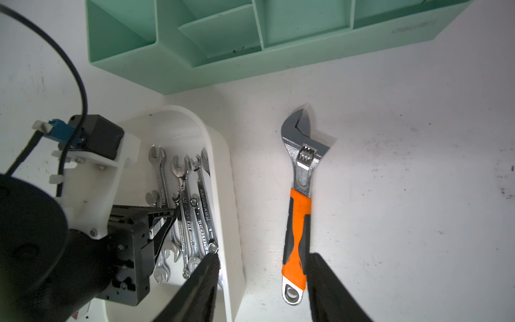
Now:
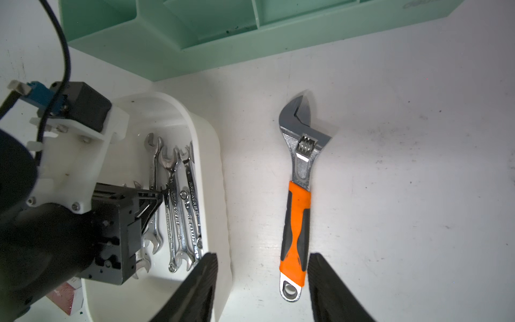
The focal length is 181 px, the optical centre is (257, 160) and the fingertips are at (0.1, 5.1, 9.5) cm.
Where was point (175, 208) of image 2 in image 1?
[187, 214]
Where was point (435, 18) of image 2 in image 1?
[422, 41]
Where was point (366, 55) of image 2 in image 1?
[360, 73]
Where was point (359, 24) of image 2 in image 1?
[353, 46]
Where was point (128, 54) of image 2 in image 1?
[145, 72]
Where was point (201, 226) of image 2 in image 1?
[215, 232]
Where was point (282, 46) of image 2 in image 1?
[284, 64]
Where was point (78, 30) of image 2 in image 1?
[102, 52]
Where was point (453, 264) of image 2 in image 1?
[447, 268]
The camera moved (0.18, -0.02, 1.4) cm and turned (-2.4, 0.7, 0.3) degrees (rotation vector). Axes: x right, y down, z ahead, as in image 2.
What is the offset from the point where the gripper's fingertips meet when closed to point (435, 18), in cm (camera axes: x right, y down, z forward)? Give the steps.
In image 1: (422, 41)
Lens distortion: small
Corrected for the turn = (422, 41) rotated by (2.4, -0.7, -0.3) degrees = (422, 30)
Shift in x = 422 − 435 = -13 px
Pixels from centre = 422 − 257 = 165 px
Depth = (focal length × move right − pixels from centre × move ahead) / shift = (181 × 0.18 − 165 × 1.4) / (-13) = (32.58 − 231) / (-13) = -198.42 / (-13) = 15.3 cm
Right of the camera ≈ 15.1 cm
Down from the camera ≈ -11.3 cm
From the fingertips = (right, down, depth) − fingertips = (15.1, -11.3, 15.3) − (0.1, 5.1, 9.5) = (15.0, -16.4, 5.8) cm
Between the fingers? no
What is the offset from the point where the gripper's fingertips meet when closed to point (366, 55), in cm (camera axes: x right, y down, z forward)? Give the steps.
In image 1: (360, 73)
Lens distortion: small
Corrected for the turn = (360, 73) rotated by (2.4, -0.7, -0.3) degrees = (359, 64)
Shift in y = 64 − 55 = 9 px, too small to triangulate
Depth by eye ≈ 17.2 cm
Right of the camera ≈ 10.3 cm
Down from the camera ≈ -9.3 cm
From the fingertips = (right, down, depth) − fingertips = (10.3, -9.3, 17.2) − (0.1, 5.1, 9.5) = (10.2, -14.4, 7.7) cm
Between the fingers? no
